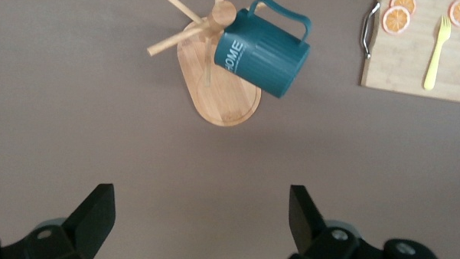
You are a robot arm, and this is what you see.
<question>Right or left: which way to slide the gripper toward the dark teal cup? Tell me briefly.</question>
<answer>Right, that's it.</answer>
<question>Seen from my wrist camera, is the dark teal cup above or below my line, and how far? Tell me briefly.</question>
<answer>Roughly 94 mm up.</answer>
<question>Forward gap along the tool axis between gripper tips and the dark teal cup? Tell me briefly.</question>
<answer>That'd be 186 mm.</answer>
